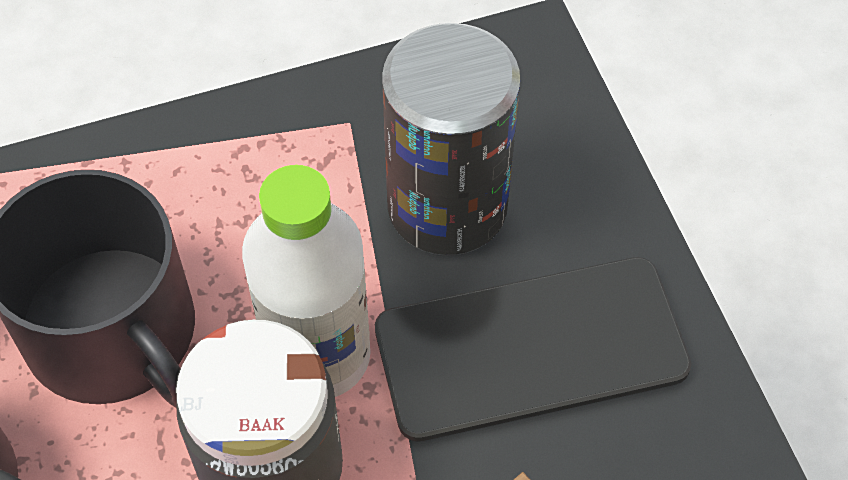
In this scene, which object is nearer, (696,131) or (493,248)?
(493,248)

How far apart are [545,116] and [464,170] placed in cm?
13.7

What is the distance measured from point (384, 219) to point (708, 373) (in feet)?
0.630

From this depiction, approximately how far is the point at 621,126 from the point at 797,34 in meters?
0.896

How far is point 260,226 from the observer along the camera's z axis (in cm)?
61.1

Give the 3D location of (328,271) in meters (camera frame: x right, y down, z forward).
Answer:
(-0.042, 0.014, 0.612)

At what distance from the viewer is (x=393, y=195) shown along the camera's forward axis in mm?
727

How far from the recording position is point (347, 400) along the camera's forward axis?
70.8 centimetres

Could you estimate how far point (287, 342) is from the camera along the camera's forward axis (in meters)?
0.616

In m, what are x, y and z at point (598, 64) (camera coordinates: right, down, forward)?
(0.200, -0.201, 1.591)

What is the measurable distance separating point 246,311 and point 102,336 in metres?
0.103

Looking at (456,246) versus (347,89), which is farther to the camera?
(347,89)

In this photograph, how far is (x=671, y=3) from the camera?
1.637 m

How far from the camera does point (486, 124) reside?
65.1 cm

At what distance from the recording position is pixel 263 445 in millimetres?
591

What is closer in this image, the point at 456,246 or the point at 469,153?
the point at 469,153

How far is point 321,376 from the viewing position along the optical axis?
608mm
